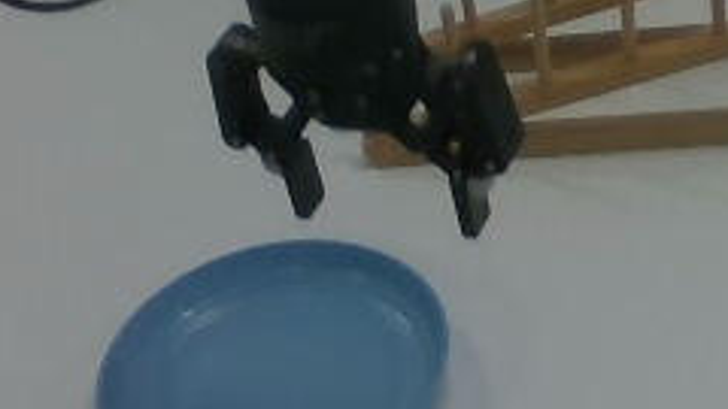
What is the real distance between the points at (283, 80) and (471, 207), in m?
0.107
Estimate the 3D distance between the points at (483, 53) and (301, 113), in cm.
9.5
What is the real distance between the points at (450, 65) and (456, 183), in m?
0.066
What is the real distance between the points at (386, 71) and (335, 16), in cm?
4.9
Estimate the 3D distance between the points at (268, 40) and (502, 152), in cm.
11.8
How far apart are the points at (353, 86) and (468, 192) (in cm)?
7.6
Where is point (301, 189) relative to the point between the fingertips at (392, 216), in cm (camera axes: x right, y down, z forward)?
-4.5, -1.3, 0.3
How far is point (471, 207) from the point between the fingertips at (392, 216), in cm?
5.3
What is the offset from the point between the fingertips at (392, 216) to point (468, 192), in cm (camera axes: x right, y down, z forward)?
3.7, -1.6, -4.0
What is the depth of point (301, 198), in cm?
90.7
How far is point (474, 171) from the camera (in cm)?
85.2
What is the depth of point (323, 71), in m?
0.809
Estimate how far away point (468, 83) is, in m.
0.814
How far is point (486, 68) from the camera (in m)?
0.826
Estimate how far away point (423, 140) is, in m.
0.839
